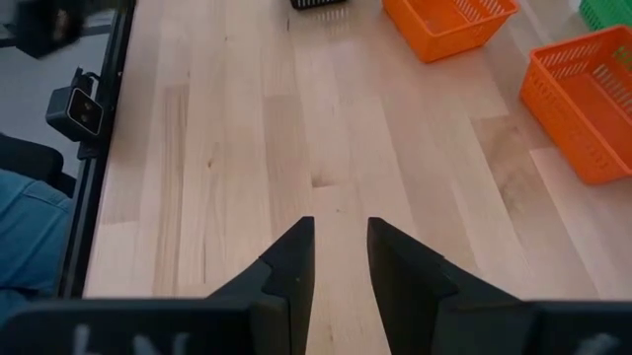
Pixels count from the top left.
Sideways adjustment for the orange basket near 576,117?
Right: 0.233 metres.

Would moving the gripper 0.1 metres in its pointing direction leave it still before the orange basket near 576,117? Answer yes or no.
Yes.

